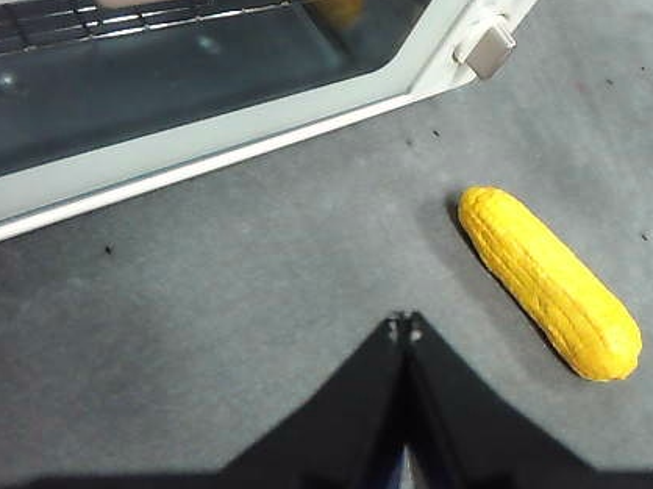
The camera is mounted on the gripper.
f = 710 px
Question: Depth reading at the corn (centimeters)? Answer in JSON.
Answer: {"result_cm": 39.5}

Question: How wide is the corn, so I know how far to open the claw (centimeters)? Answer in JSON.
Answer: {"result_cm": 4.2}

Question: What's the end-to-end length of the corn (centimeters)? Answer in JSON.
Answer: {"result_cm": 13.7}

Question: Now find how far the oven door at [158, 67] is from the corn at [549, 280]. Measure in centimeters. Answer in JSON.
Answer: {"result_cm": 23.1}

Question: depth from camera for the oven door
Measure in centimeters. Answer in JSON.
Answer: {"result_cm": 32.3}

